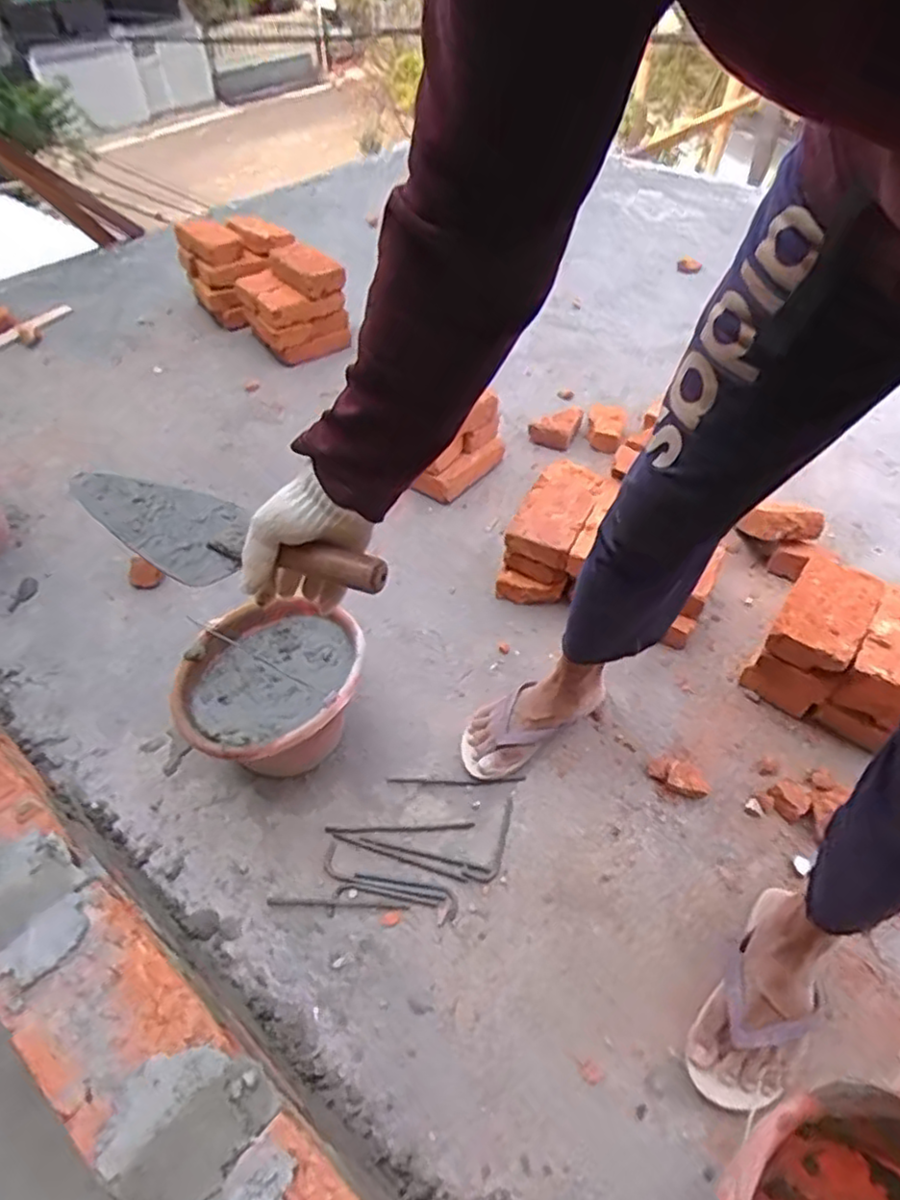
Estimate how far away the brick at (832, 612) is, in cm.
96.8
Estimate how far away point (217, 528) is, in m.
0.556
